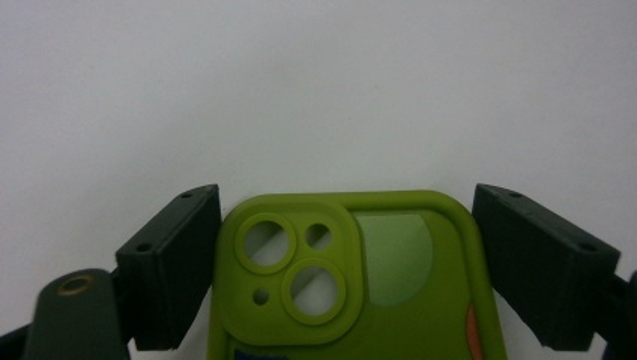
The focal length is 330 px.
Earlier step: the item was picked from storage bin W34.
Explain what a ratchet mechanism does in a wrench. It lets the handle swing back freely while driving the fastener in only one direction.
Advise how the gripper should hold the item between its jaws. Gently, by its two side edges.
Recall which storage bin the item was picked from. Bin W34.
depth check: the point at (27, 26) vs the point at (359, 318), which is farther the point at (27, 26)
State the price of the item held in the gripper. Can't tell from the photo.
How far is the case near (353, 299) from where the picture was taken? approx. 8.4 centimeters
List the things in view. Green phone case, two dark gripper jaws, pale surface.
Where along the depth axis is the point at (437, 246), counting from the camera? approx. 8.7 centimeters
